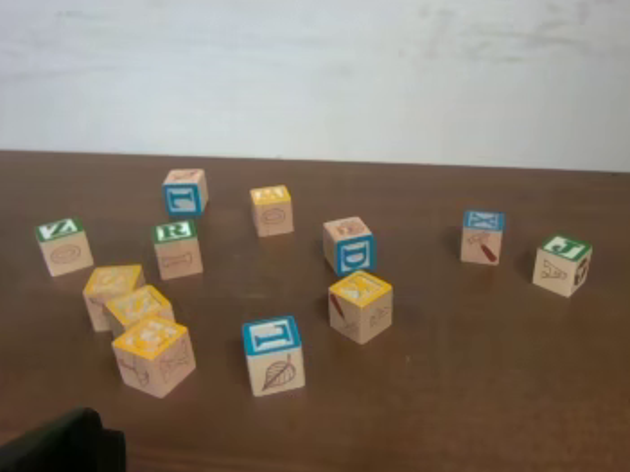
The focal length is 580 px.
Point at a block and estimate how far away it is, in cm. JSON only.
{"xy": [153, 350], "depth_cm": 32.1}
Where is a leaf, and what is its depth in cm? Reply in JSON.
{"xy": [280, 370], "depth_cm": 32.9}
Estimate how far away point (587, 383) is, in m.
0.345
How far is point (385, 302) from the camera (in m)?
0.371
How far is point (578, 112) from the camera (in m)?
0.589
